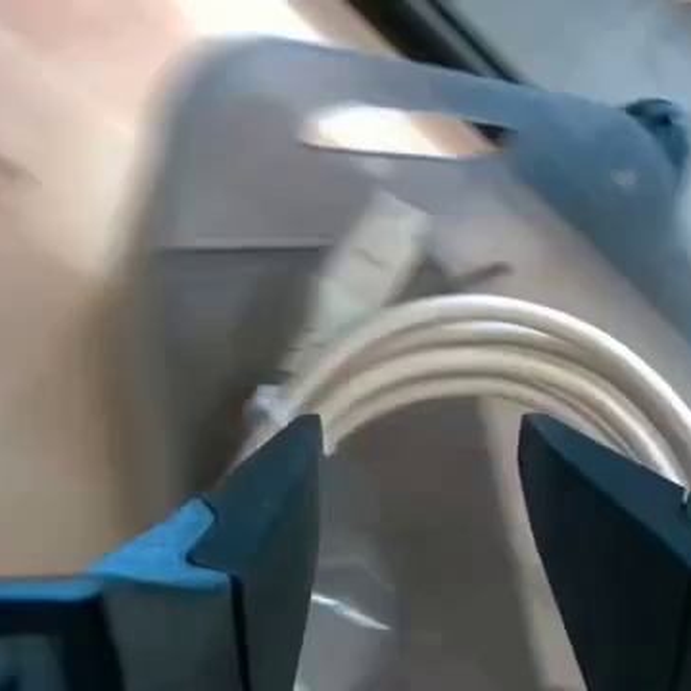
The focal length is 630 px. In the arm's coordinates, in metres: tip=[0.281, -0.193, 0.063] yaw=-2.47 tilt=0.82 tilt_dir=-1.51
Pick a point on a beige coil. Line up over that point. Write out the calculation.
Beige coil: pixel (505, 384)
Spot straight below the gripper: (265, 478)
Error right in the image ≈ 0.049 m
Error up in the image ≈ 0.023 m
Image right, in the arm's axes = (cos(yaw), sin(yaw)) = (cos(-2.47), sin(-2.47)) = (-0.783, -0.622)
Image up, in the arm's axes = (-sin(yaw), cos(yaw)) = (0.622, -0.783)
Move = error right * image right + error up * image up = 0.049 * (-0.783, -0.622) + 0.023 * (0.622, -0.783) = (-0.024, -0.048) m
Target = tip + move = (0.281, -0.193) + (-0.024, -0.048) = (0.257, -0.241) m
Distance to move = sqrt((-0.024)^2 + (-0.048)^2) = 0.054 m
Lined up before moving (within 0.02 m)? 0.054 >= 0.02, so no
